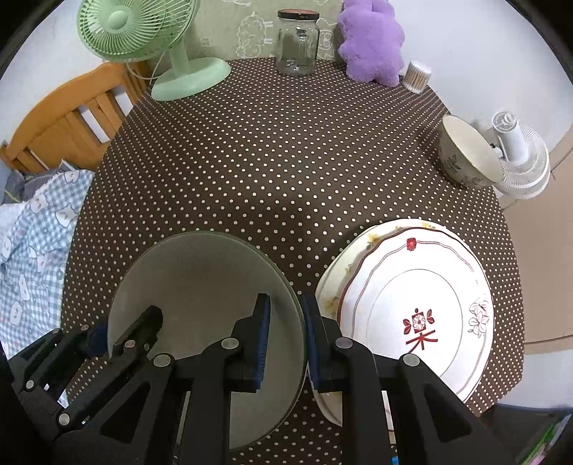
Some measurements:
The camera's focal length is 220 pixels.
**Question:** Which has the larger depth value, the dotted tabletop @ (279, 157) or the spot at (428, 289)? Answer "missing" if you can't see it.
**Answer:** The dotted tabletop @ (279, 157).

